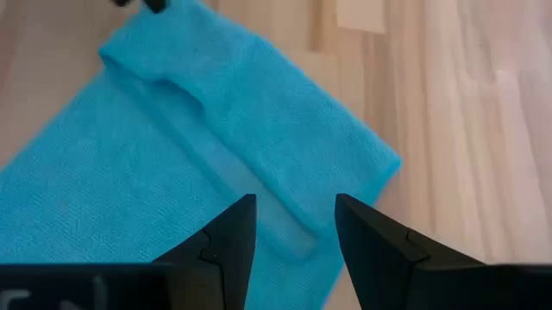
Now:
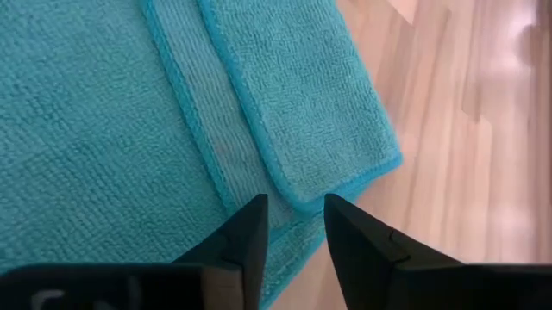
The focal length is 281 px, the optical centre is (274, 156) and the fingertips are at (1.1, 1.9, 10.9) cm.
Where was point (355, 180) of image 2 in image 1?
[362, 194]
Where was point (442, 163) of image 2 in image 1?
[458, 138]
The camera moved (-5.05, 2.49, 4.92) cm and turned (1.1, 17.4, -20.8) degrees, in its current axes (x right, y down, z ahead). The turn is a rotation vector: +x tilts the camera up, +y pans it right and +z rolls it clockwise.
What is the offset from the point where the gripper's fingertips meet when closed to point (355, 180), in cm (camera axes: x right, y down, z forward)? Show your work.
Same point in image 1: (362, 194)
Lens distortion: small
Corrected for the turn = (362, 194) rotated by (-1.1, -17.4, 20.8) degrees = (257, 211)
Shift in x = 257 - 355 = -98 px
Pixels from centre = 257 - 274 = -17 px
Depth = (focal length * move right - pixels from centre * move ahead) / shift = (281 * (-5.05) - (-17) * 4.92) / (-98) = (-1419.05 - (-83.64)) / (-98) = -1335.41 / (-98) = 13.6 cm
Right of the camera = (x - centre x) * depth / focal length = (355 - 274) * 13.6 / 281 = 3.9 cm
Down from the camera = (y - centre y) * depth / focal length = (180 - 156) * 13.6 / 281 = 1.2 cm
From the fingertips = (right, down, depth) - fingertips = (3.9, 1.2, 13.6) - (1.1, 1.9, 10.9) = (2.8, -0.7, 2.7) cm
Between the fingers? no
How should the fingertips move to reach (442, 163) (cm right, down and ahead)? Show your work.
Same point in image 1: (458, 138)
Lens distortion: small
Corrected for the turn = (458, 138) rotated by (-1.1, -17.4, 20.8) degrees = (350, 189)
Shift in x = 350 - 442 = -92 px
Pixels from centre = 350 - 274 = 76 px
Depth = (focal length * move right - pixels from centre * move ahead) / shift = (281 * (-5.05) - 76 * 4.92) / (-92) = (-1419.05 - 373.92) / (-92) = -1792.97 / (-92) = 19.5 cm
Right of the camera = (x - centre x) * depth / focal length = (442 - 274) * 19.5 / 281 = 11.7 cm
Down from the camera = (y - centre y) * depth / focal length = (163 - 156) * 19.5 / 281 = 0.5 cm
From the fingertips = (right, down, depth) - fingertips = (11.7, 0.5, 19.5) - (1.1, 1.9, 10.9) = (10.6, -1.4, 8.6) cm
Between the fingers? no
